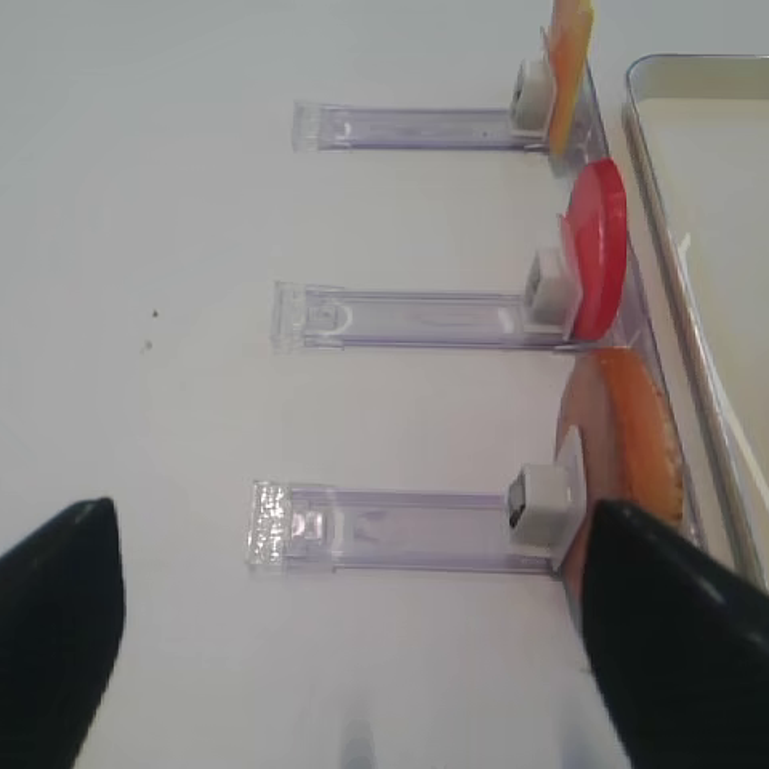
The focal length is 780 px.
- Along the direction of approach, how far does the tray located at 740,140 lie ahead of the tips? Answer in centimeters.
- 35.7 cm
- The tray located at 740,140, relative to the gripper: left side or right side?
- right
